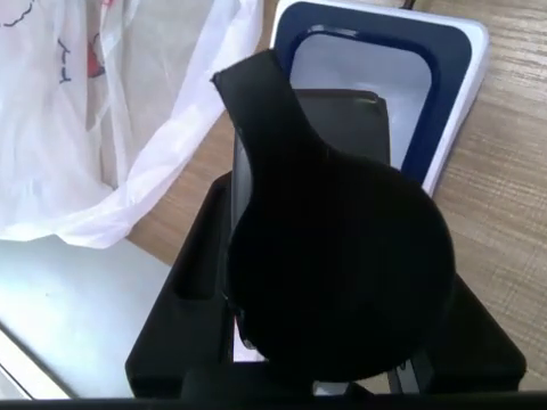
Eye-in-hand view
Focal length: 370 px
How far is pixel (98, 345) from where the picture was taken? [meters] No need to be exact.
1.46 m.
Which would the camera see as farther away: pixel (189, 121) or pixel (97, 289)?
Pixel (97, 289).
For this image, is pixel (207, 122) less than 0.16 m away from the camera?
No.
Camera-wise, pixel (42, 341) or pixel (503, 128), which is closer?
Pixel (503, 128).
